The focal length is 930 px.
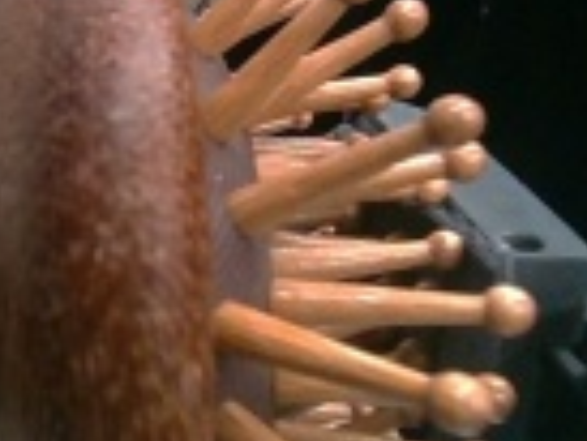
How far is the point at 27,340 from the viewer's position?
6.7cm

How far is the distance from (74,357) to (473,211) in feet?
0.154

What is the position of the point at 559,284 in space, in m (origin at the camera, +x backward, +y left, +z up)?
(-0.091, -0.023, -0.005)

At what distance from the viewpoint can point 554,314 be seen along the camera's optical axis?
0.301ft

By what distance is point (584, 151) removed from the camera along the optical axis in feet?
4.445

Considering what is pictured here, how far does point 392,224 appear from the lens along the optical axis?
104mm

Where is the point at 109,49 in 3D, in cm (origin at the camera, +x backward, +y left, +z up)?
(-6.9, 1.4, 1.3)

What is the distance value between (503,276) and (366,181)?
0.047 feet

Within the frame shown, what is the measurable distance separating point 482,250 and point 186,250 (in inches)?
1.42

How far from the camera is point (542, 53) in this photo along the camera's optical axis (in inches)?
54.24

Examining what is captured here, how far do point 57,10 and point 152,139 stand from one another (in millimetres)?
14

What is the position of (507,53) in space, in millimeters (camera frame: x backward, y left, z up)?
(-1409, -295, 242)

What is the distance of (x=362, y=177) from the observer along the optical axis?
92 millimetres

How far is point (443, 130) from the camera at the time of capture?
89 millimetres

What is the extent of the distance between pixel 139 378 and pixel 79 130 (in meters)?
0.018

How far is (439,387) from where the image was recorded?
8.3 centimetres

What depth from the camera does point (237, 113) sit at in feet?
0.313

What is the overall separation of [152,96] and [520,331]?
3.9cm
